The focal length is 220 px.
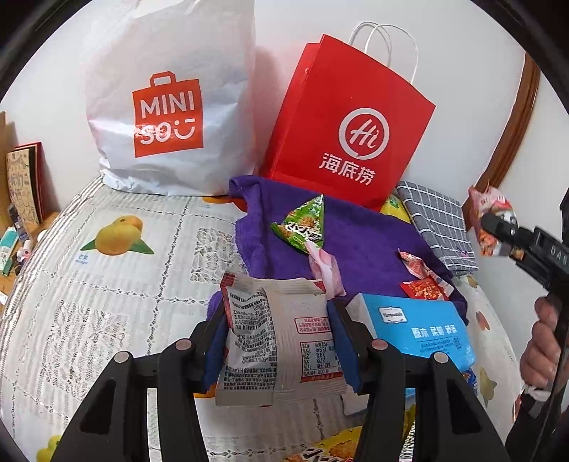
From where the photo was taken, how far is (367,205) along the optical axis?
1.199ft

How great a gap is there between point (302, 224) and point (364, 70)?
234 mm

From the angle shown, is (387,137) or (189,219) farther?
(387,137)

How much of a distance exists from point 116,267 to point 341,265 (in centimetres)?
25.3

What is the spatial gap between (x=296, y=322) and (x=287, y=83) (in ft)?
1.218

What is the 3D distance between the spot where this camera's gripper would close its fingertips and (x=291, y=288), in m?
0.021

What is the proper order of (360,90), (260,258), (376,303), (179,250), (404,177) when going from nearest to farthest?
(376,303)
(260,258)
(179,250)
(360,90)
(404,177)

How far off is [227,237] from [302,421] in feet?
0.648

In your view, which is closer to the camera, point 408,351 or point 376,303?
point 408,351

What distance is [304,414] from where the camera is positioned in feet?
0.414

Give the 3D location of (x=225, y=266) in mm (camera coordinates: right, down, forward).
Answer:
(-54, 19, 209)

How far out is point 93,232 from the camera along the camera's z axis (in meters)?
0.175

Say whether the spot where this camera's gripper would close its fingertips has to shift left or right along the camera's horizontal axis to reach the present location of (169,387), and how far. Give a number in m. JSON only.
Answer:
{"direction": "left", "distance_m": 0.034}

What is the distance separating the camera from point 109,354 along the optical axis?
10.7cm

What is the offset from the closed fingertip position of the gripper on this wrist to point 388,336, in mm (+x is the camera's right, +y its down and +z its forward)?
(76, 28, 1)

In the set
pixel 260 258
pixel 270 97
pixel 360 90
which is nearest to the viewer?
pixel 260 258

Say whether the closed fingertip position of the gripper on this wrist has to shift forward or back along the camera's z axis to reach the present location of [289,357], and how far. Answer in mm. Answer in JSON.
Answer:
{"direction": "back", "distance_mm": 46}

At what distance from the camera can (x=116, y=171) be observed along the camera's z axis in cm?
22.2

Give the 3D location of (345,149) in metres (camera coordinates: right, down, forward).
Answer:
(0.096, -0.145, 0.293)

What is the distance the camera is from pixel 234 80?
7.17 inches

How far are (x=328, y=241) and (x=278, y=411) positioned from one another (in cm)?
22.6

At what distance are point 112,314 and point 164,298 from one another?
0.050m

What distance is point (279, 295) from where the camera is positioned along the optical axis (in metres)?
0.108

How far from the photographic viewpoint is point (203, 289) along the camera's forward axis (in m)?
0.181

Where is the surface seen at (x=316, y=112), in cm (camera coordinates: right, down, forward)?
(4.8, -18.1, 25.1)

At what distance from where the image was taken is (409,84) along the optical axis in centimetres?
21.7

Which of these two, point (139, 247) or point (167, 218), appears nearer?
point (139, 247)
